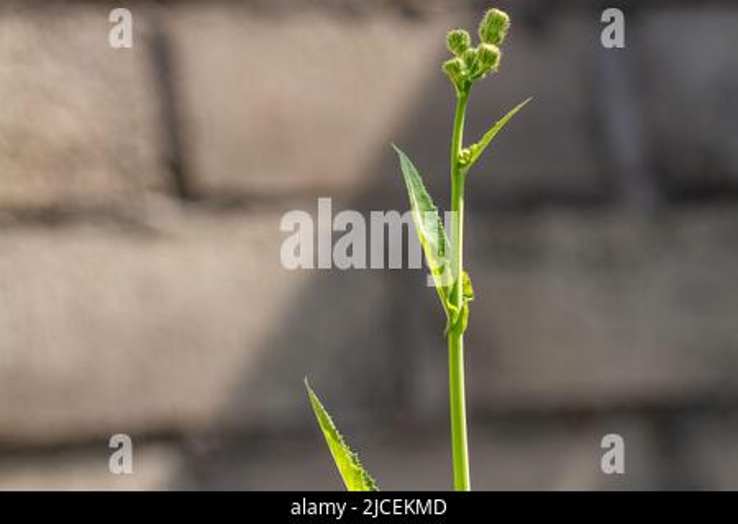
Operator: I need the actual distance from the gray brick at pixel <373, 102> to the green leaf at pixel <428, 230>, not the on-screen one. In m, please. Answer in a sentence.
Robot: The distance separating the gray brick at pixel <373, 102> and the green leaf at pixel <428, 230> is roughly 1.18 m.
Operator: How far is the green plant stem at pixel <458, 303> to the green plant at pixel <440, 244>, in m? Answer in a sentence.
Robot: distance from the green plant stem at pixel <458, 303> to the green plant at pixel <440, 244> is roughly 0.04 m
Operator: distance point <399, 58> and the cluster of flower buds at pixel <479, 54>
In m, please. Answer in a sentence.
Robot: distance from point <399, 58> to the cluster of flower buds at pixel <479, 54> is roughly 1.23 m
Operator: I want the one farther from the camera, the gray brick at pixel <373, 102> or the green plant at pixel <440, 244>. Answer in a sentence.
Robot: Checking the gray brick at pixel <373, 102> against the green plant at pixel <440, 244>, the farther from the camera turns out to be the gray brick.
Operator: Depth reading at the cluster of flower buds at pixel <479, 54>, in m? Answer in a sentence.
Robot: In camera coordinates, the cluster of flower buds at pixel <479, 54> has a depth of 0.80 m.
